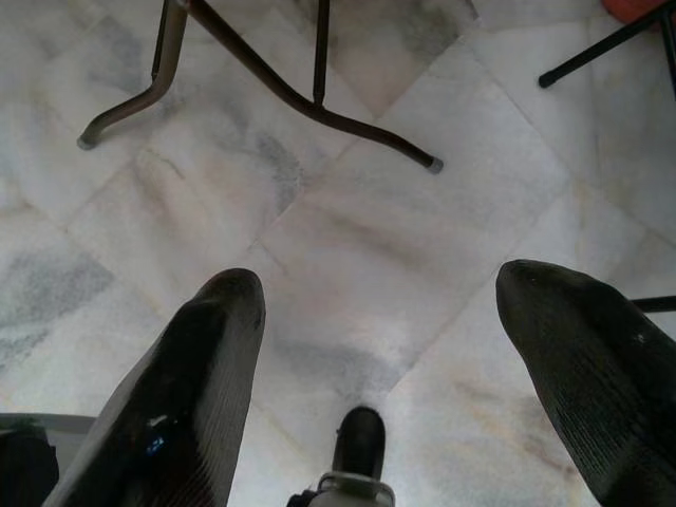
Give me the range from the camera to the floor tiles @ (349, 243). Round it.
approx. 70 cm
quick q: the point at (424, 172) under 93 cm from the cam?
yes
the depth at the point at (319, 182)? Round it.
approx. 72 cm
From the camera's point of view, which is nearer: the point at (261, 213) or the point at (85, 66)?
the point at (261, 213)
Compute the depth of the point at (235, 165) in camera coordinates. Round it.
approx. 74 cm
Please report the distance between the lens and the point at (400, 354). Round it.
approx. 66 cm
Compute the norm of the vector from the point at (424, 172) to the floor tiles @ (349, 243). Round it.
approx. 18 cm
